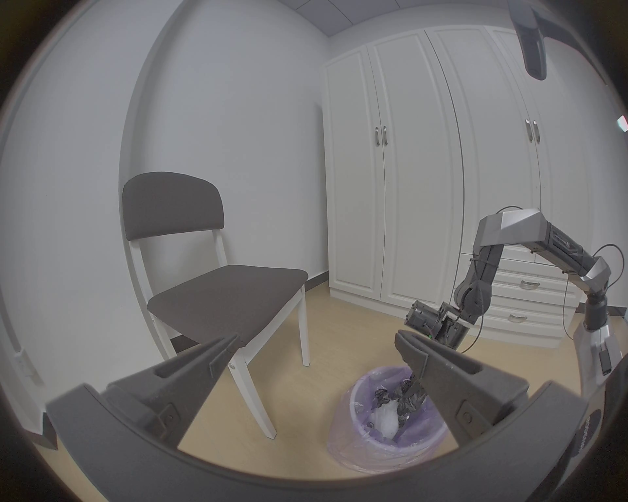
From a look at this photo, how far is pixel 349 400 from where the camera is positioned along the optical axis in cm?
29.0

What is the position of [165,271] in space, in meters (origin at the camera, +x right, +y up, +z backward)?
(-0.671, -0.083, -0.609)

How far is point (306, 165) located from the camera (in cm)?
119.9

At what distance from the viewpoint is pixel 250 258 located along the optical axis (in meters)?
0.962

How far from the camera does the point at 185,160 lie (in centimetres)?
61.1

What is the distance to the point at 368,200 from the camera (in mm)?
917

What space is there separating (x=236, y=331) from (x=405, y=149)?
3.295ft

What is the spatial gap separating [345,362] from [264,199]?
97.0cm

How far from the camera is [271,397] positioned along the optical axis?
0.489 metres

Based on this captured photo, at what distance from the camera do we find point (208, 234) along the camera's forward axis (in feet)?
2.508

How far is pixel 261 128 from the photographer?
0.872m

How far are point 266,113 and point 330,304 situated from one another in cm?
135.5

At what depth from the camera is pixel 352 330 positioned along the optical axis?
87.2 cm

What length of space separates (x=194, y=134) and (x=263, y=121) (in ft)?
1.461

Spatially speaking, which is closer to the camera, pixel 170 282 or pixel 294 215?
pixel 170 282

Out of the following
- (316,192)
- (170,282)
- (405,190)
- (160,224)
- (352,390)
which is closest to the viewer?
(352,390)

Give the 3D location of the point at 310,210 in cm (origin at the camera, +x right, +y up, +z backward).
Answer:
(-2.4, 33.0, -129.5)

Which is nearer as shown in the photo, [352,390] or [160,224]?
[352,390]

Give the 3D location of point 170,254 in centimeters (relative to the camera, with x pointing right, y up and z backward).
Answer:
(-64.9, -0.9, -62.8)

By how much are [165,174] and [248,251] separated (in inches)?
23.62

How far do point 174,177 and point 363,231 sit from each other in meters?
0.943

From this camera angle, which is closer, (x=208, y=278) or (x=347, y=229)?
(x=208, y=278)

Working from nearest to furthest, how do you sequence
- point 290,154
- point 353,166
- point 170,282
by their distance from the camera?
point 170,282 < point 353,166 < point 290,154
